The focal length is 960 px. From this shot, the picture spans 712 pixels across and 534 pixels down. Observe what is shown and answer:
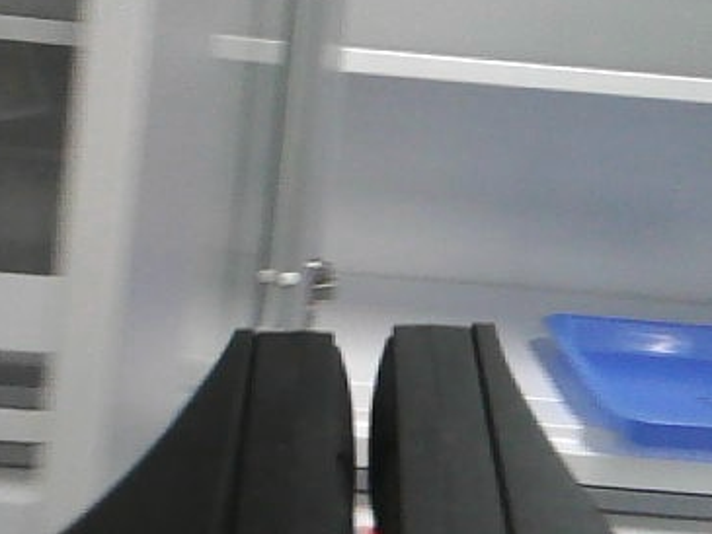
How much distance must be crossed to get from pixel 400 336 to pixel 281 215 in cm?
55.4

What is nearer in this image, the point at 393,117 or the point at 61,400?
the point at 61,400

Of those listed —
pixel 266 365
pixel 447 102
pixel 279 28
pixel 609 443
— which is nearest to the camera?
pixel 266 365

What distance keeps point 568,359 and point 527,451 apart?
792mm

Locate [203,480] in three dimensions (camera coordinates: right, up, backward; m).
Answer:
(-0.013, -0.018, -0.083)

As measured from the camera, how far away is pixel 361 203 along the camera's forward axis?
1.15 meters

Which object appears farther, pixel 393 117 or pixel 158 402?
pixel 393 117

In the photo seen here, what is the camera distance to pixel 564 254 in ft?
3.82

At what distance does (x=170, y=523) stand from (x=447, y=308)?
0.99 m

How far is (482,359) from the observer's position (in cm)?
10.2

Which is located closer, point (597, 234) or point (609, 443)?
point (609, 443)

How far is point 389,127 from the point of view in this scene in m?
1.12

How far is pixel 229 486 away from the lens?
8.3cm

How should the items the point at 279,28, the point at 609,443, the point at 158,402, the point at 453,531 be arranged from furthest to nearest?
the point at 609,443 → the point at 279,28 → the point at 158,402 → the point at 453,531

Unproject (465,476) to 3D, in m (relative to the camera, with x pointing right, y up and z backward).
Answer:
(0.009, -0.017, -0.084)

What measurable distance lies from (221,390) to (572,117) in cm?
107.9

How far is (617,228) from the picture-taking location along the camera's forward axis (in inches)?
45.64

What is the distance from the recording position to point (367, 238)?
115.5 centimetres

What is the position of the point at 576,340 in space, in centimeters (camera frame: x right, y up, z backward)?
(21.4, -7.0, -95.4)

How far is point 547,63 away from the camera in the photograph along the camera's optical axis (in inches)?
43.93

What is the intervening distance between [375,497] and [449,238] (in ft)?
3.52

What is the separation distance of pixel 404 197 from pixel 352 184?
65mm

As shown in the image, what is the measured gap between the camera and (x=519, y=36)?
111.0 cm
